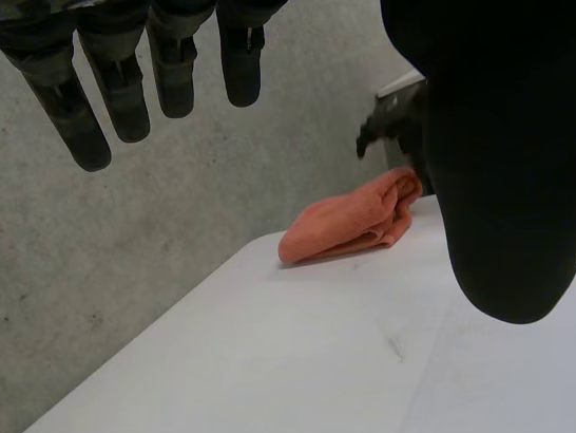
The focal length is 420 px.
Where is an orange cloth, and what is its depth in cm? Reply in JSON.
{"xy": [348, 223], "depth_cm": 60.7}
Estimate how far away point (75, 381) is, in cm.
67.4
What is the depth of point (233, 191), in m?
1.000
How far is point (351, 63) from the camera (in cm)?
154.3
